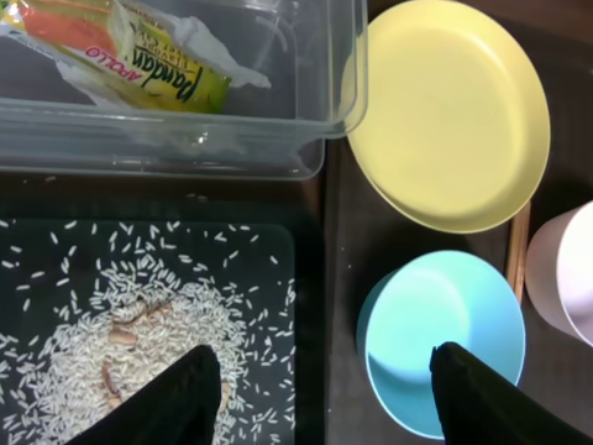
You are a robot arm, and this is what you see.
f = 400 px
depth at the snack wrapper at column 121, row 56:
0.228 m
